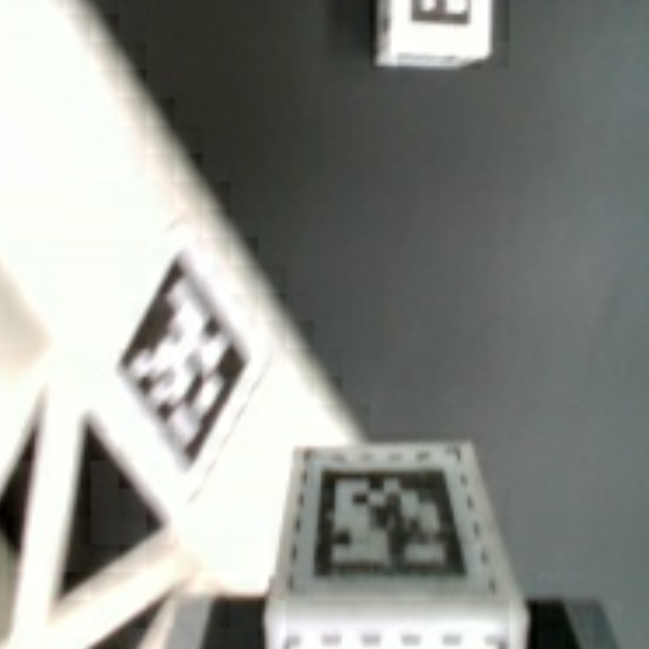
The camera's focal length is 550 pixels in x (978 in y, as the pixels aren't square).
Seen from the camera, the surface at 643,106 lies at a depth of 206 mm.
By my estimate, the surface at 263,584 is 129 mm from the camera.
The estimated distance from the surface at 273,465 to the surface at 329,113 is 97 mm.
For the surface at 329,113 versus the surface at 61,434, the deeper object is the surface at 329,113.
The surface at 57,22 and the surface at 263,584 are 81 mm apart.
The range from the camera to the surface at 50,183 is 119 mm.
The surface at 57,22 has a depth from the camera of 116 mm.
